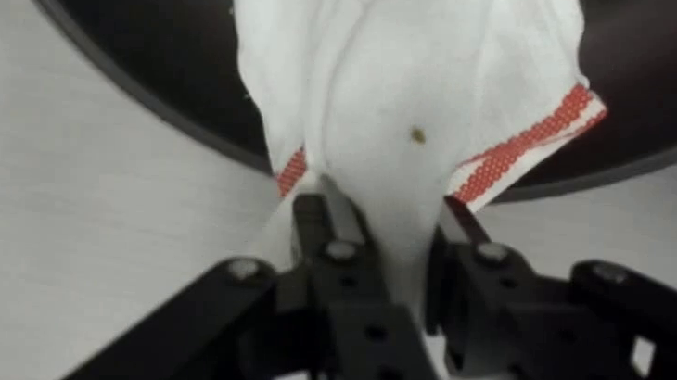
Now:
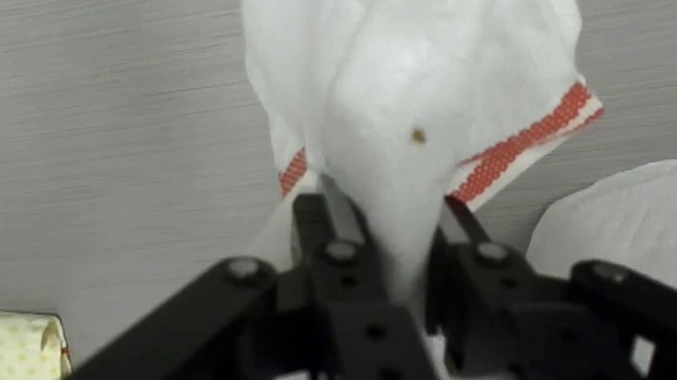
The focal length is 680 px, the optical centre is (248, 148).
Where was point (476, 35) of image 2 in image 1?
moved
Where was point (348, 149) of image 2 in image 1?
moved
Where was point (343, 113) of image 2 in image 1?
moved
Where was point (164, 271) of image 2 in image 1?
out of view
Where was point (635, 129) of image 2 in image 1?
hidden
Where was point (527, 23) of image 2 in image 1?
moved
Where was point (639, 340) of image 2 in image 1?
on the gripper
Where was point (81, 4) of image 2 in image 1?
out of view
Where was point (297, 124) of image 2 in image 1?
moved
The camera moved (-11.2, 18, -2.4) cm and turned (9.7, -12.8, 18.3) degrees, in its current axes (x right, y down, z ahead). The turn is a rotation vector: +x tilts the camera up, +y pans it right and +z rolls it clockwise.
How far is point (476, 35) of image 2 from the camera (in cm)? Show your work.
Match in image 1: it moved, so can't triangulate
Depth by eye ~ 13.8 cm
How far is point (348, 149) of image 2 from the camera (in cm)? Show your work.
Match in image 1: it moved, so can't triangulate
Depth by eye ~ 14.5 cm
